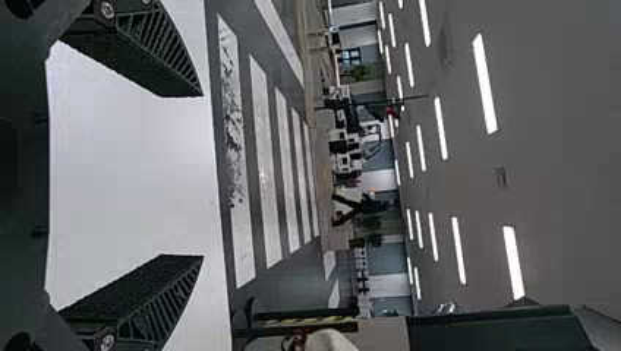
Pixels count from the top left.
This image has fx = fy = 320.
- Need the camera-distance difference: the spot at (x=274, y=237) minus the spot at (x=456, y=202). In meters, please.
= -2.48
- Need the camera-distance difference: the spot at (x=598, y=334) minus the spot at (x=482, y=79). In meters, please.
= -1.87
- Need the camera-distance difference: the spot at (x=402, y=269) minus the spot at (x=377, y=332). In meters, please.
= 10.98
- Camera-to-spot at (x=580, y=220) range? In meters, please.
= 2.50
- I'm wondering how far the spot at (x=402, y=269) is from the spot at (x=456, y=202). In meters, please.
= 8.38
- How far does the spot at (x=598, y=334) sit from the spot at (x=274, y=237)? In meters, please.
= 2.72
